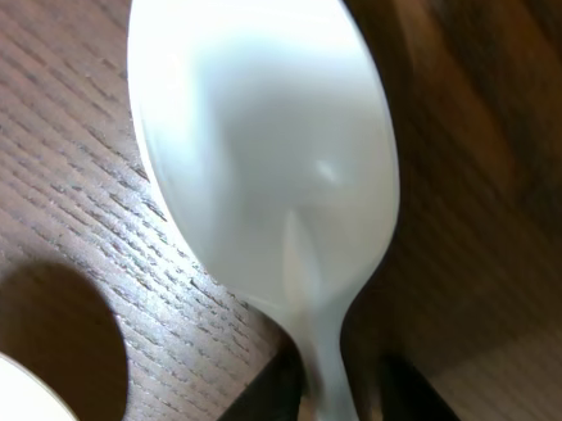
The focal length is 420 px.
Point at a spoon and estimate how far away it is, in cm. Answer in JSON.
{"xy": [261, 109], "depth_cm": 6.7}
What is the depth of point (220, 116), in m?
0.068
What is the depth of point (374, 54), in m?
0.068
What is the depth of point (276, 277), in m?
0.083
